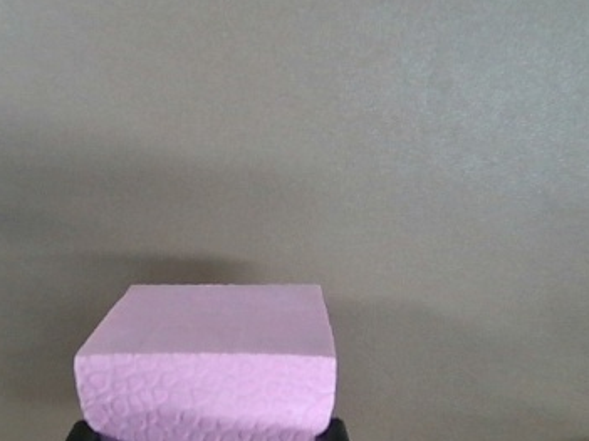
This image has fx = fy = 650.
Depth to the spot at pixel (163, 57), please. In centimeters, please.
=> About 25.3cm.
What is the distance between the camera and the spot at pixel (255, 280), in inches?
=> Maybe 10.5in.
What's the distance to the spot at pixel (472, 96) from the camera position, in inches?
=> I'd say 10.1in.
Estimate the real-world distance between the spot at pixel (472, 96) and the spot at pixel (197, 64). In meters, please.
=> They're about 0.109m apart.
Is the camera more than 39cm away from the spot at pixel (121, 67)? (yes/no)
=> No.
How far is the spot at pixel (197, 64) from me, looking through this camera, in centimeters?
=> Looks like 25.4cm.
